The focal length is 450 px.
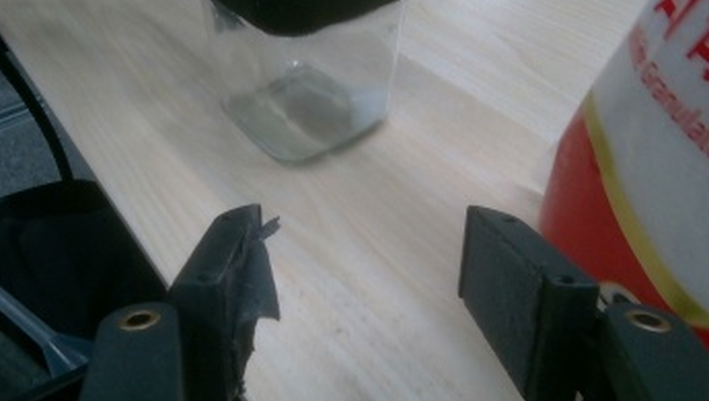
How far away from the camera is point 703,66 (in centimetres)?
10.3

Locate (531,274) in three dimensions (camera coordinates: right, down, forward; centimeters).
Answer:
(3.0, 1.3, 7.7)

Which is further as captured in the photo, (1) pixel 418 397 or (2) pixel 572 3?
(2) pixel 572 3

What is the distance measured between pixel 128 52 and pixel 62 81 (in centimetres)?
4.2

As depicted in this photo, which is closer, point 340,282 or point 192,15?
point 340,282

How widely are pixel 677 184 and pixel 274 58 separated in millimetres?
129

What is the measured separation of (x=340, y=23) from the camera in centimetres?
16.8

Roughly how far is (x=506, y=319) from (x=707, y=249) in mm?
56

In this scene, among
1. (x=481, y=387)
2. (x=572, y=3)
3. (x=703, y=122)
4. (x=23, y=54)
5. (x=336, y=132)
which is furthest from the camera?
(x=572, y=3)

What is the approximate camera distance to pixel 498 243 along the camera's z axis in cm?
8.8

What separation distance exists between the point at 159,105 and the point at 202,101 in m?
0.023

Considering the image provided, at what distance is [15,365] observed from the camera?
0.776 ft

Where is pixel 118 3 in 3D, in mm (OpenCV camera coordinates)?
(-166, -138, 302)

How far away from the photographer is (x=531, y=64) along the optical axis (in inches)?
11.35

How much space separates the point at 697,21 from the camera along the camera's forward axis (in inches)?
4.20

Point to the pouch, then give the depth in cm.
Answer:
(679, 147), 10.8 cm

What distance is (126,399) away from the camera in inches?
2.00

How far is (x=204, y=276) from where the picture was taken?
7.2cm
